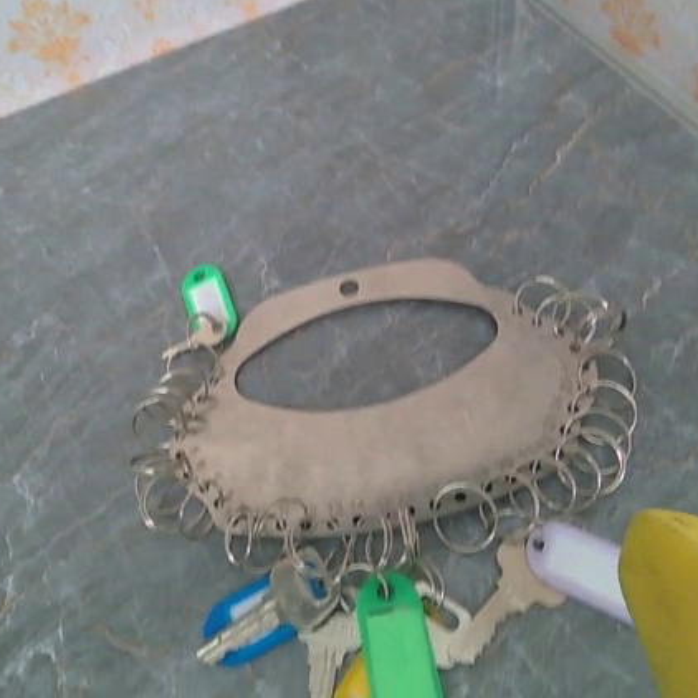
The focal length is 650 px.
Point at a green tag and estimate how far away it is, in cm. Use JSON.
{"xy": [396, 639], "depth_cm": 20.8}
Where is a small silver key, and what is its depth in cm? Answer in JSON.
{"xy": [293, 602], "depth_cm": 22.7}
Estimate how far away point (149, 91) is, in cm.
44.5
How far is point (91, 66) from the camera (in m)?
0.479
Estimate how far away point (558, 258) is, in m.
0.291
